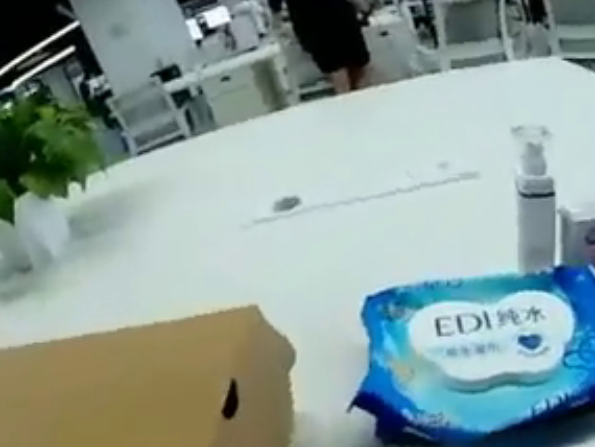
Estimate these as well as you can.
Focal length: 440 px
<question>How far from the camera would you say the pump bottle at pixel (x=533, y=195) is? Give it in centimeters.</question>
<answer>28 centimeters</answer>
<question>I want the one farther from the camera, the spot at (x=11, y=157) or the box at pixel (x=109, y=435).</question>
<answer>the spot at (x=11, y=157)</answer>
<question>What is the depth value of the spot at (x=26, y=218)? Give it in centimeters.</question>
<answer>64 centimeters</answer>
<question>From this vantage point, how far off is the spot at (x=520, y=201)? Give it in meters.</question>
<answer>0.29 meters</answer>
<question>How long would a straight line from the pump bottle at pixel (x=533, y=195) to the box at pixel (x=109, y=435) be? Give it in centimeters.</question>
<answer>29 centimeters</answer>
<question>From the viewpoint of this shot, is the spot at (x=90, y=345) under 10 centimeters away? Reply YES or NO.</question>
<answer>NO</answer>
